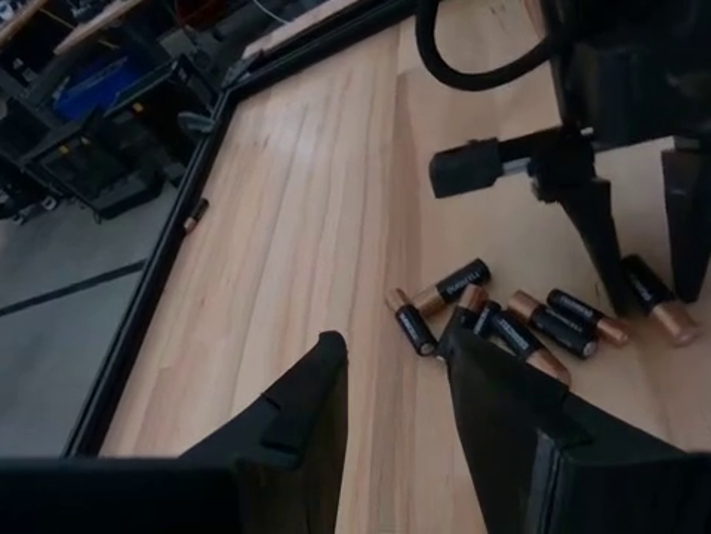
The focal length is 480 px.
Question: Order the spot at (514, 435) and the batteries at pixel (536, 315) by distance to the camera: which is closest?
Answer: The spot at (514, 435).

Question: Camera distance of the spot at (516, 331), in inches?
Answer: 9.9 inches.

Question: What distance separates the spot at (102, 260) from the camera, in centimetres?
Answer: 260.9 centimetres.

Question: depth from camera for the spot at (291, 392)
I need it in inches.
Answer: 3.0 inches.

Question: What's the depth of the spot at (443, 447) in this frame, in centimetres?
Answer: 24.8 centimetres.

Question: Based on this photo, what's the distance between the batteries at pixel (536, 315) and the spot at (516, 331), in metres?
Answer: 0.014 metres.

